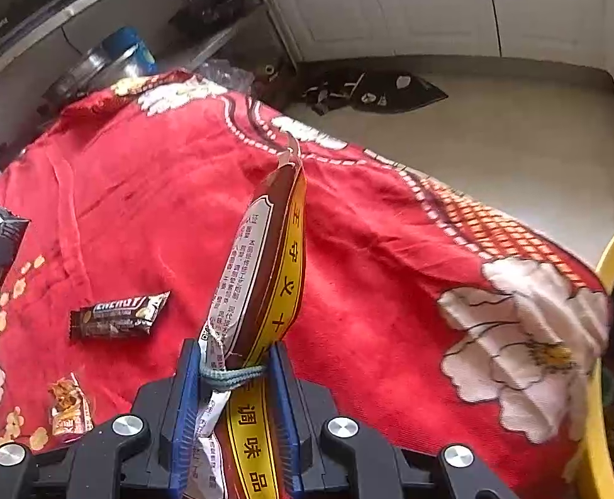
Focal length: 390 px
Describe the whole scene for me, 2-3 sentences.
A two-jaw gripper is over a red cloth with large pale flowers, with a tied packet between its jaws and a few small wrapped snacks lying to the left. Behind the cloth there's a light-coloured floor with a dark patterned item on it, white cabinet doors, and some clutter at the upper left. A yellow curved edge shows at the right side.

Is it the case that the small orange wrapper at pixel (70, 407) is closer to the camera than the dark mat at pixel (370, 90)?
yes

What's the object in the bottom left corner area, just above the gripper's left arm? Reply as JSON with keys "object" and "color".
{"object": "small snack wrapper", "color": "orange"}

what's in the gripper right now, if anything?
The gripper is holding a long brown and yellow seasoning packet with Chinese text, tied around with a bluish cord.

